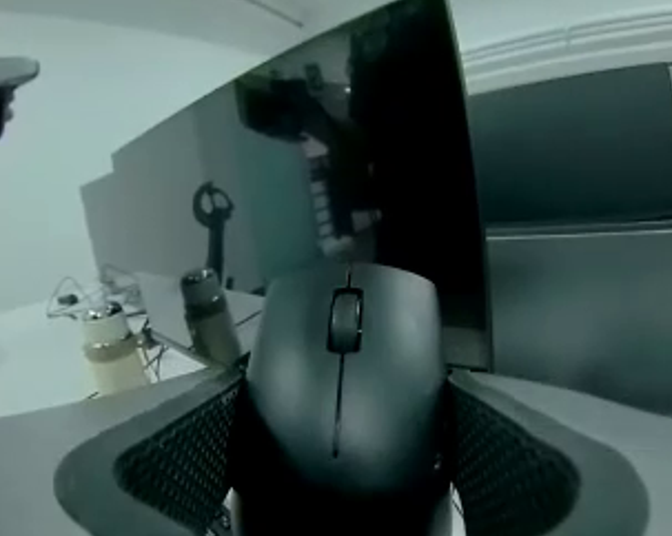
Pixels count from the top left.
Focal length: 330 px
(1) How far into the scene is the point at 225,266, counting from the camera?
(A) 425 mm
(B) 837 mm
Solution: (A)
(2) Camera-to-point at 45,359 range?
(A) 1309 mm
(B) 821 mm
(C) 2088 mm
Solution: (B)
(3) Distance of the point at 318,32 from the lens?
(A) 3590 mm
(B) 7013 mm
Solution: (A)
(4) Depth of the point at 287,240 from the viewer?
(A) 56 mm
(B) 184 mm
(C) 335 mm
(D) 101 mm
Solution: (C)
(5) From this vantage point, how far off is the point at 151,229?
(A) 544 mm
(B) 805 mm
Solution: (A)
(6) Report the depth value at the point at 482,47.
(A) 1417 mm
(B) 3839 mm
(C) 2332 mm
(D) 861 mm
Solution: (C)
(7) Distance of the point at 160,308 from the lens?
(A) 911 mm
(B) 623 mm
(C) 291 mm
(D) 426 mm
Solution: (B)
